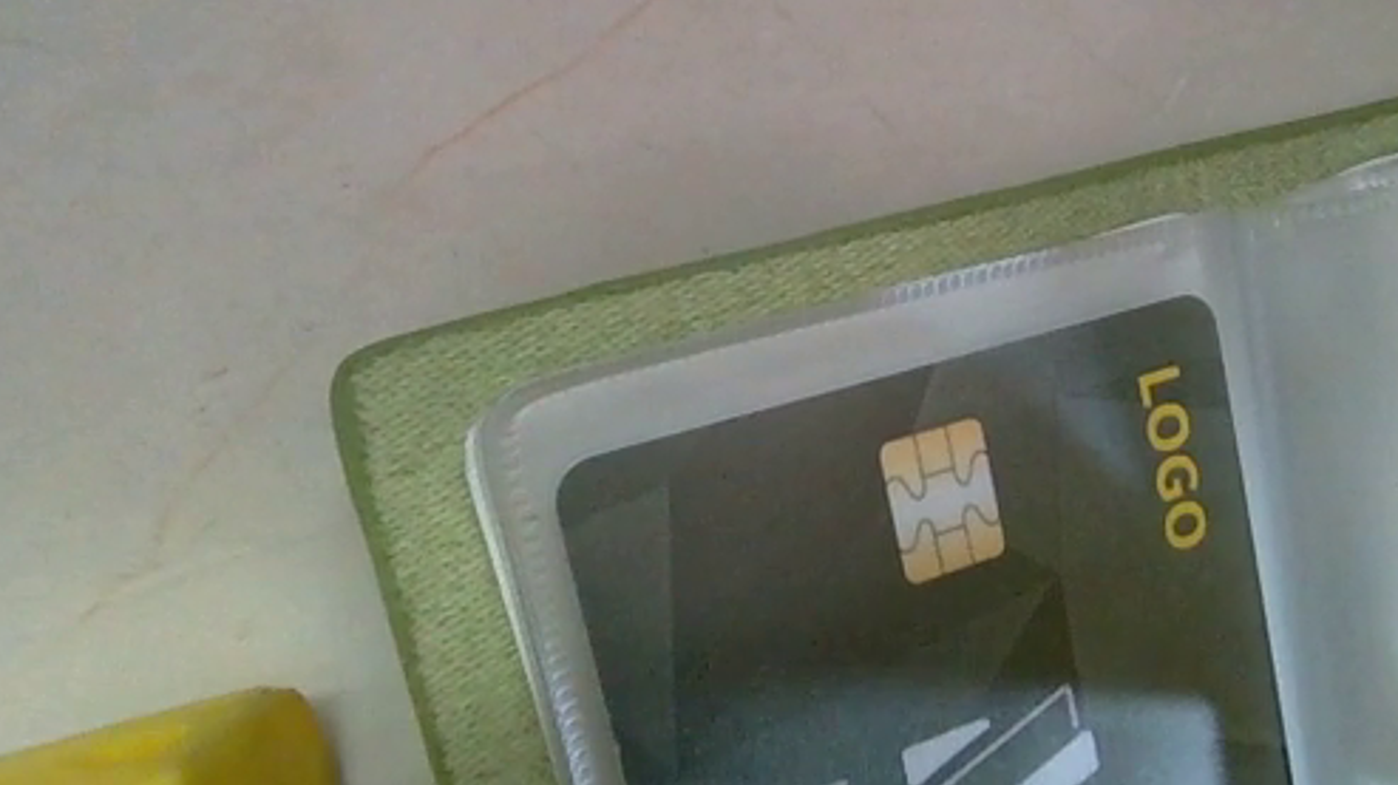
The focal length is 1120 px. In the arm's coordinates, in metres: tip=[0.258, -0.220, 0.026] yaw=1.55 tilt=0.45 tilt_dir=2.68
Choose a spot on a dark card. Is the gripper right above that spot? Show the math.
Dark card: at (923, 613)
Spot straight below the gripper: (882, 744)
Offset right in the picture ≈ 0.001 m
Offset up in the picture ≈ 0.014 m
Picture right, in the arm's axes = (cos(yaw), sin(yaw)) = (cos(1.55), sin(1.55)) = (0.021, 1.000)
Picture up, in the arm's axes = (-sin(yaw), cos(yaw)) = (-1.000, 0.021)
Move = offset right * picture right + offset up * picture up = 0.001 * (0.021, 1.000) + 0.014 * (-1.000, 0.021) = (-0.014, 0.001) m
New position = tip + move = (0.258, -0.220) + (-0.014, 0.001) = (0.244, -0.219) m
Length of the move = sqrt((-0.014)^2 + 0.001^2) = 0.014 m
Lined up (within 0.02 m)? 0.014 < 0.02, so yes
